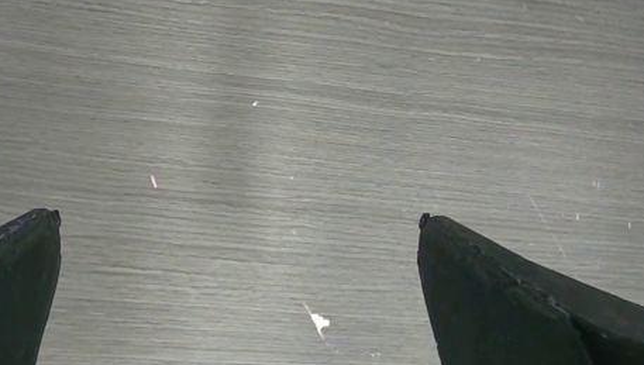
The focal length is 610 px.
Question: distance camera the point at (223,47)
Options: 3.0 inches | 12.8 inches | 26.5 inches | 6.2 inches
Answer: 12.8 inches

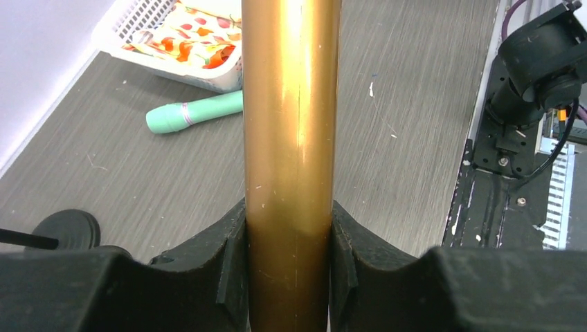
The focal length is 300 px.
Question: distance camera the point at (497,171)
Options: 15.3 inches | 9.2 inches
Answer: 15.3 inches

